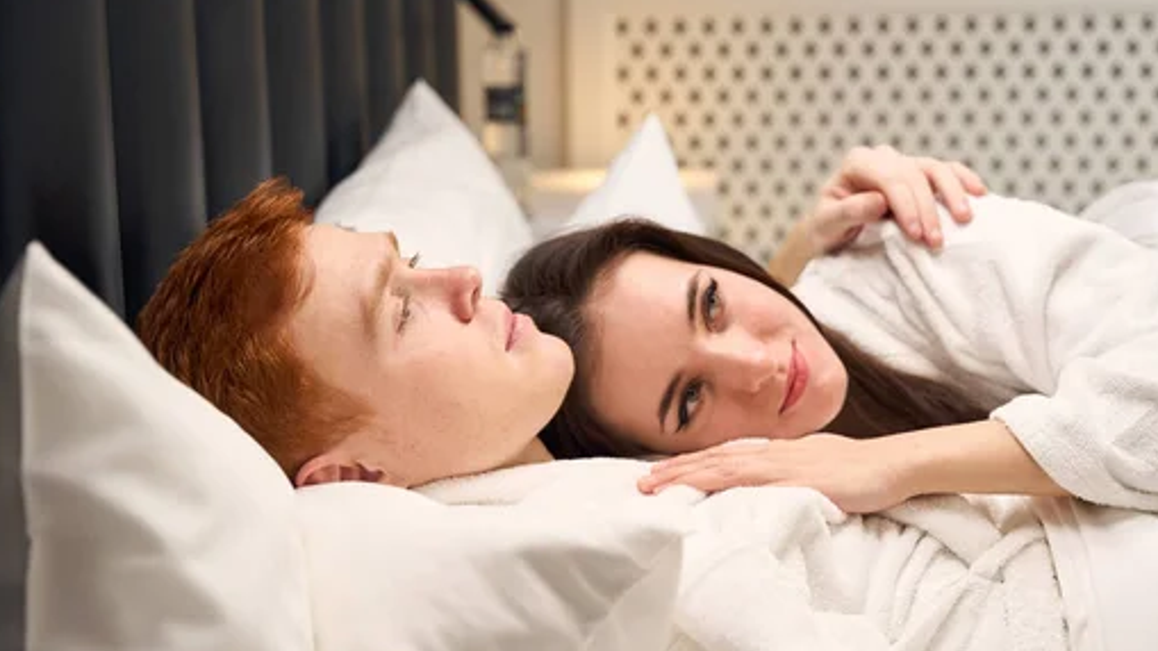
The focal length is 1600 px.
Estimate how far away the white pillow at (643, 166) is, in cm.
210.2
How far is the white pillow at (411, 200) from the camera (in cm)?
197.4
